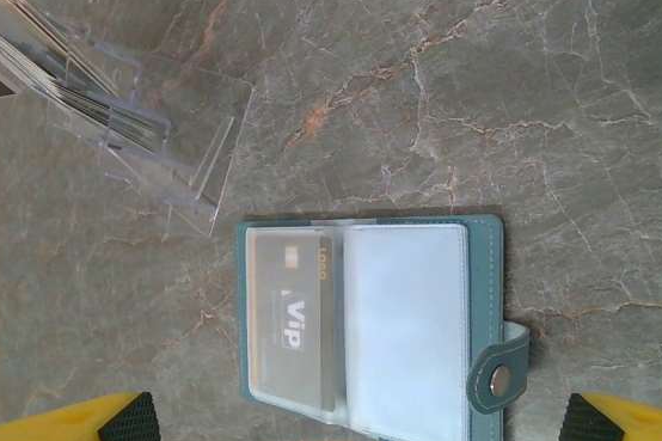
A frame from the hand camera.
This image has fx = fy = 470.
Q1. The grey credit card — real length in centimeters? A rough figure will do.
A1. 9 cm.

